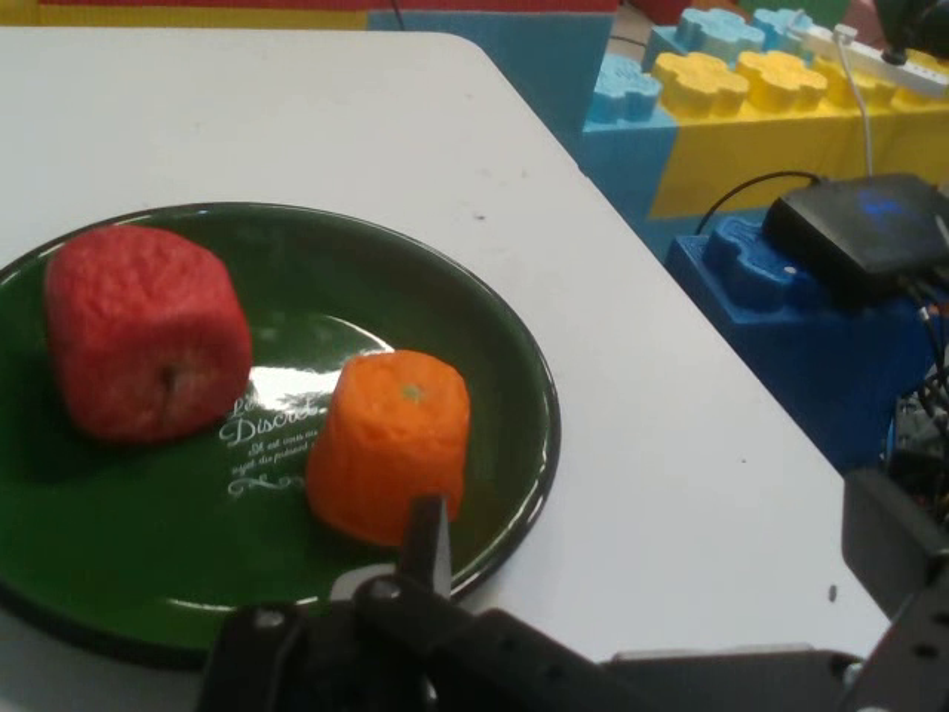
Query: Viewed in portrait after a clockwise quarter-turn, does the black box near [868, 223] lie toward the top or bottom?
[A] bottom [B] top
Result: [A]
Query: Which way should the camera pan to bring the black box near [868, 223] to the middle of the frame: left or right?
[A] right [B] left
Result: [A]
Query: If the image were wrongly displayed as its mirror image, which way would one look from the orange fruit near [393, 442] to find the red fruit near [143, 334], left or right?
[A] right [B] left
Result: [A]
